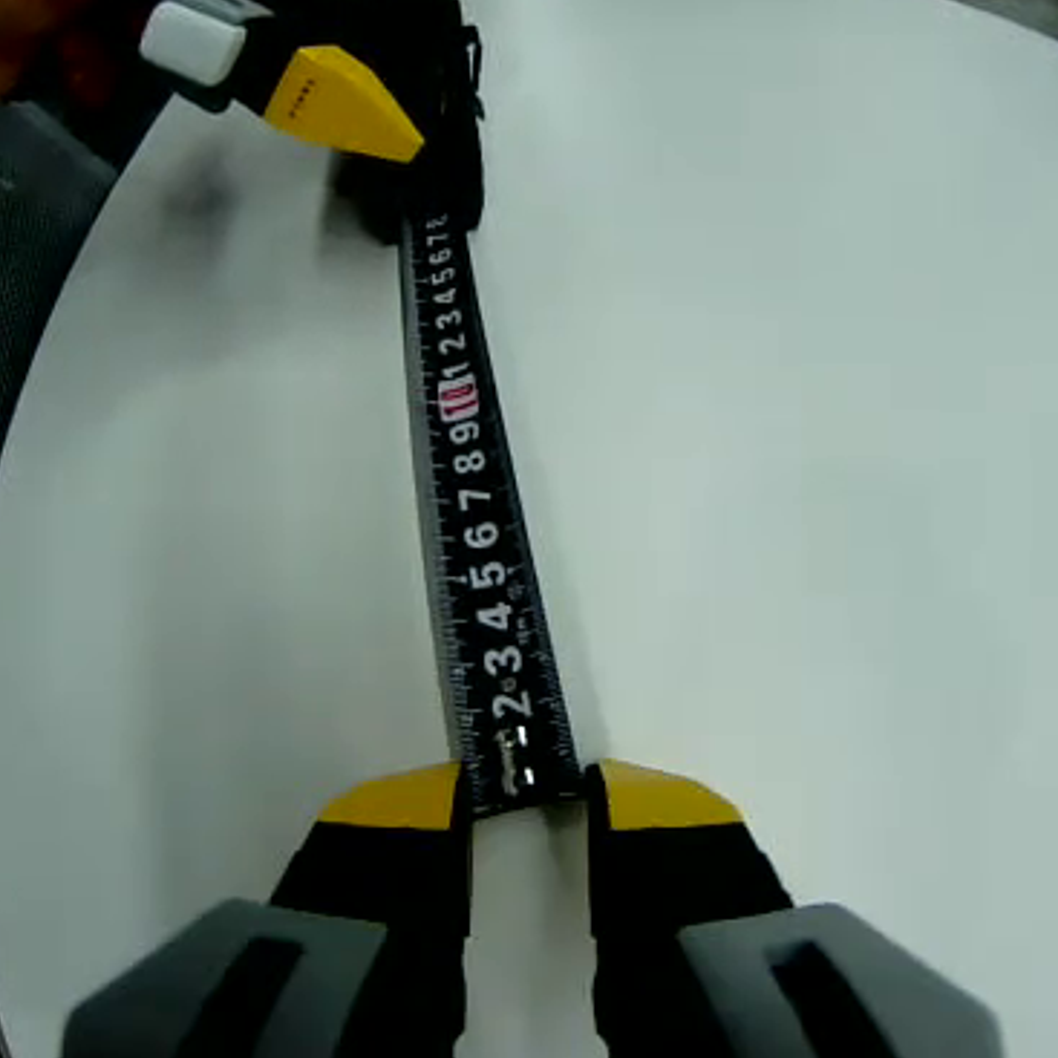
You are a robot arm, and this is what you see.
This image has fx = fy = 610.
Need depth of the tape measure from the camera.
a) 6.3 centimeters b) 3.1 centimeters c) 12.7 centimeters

c

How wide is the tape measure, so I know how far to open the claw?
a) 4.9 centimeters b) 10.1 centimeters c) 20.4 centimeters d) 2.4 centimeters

d

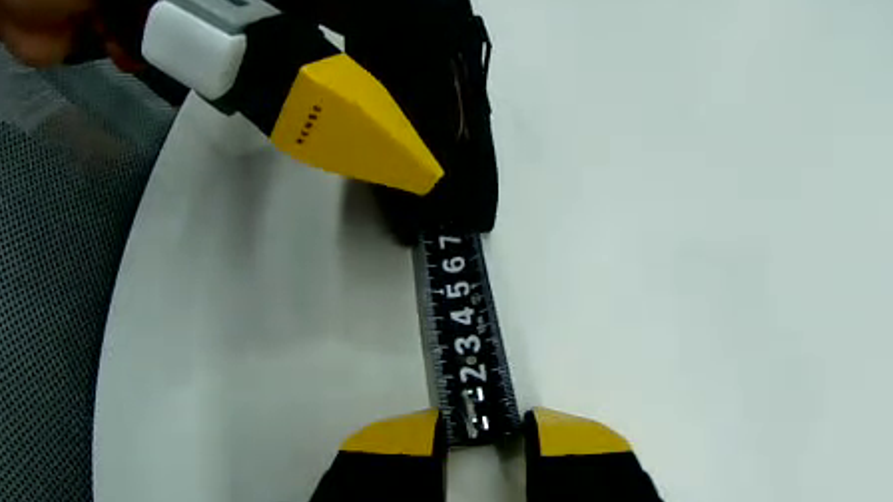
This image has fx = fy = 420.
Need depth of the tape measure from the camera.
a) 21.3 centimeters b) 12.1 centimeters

b

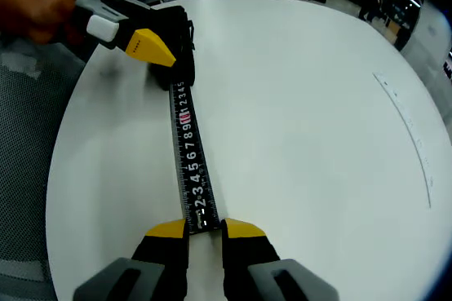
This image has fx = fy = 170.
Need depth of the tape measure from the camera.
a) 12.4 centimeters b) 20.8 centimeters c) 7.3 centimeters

a

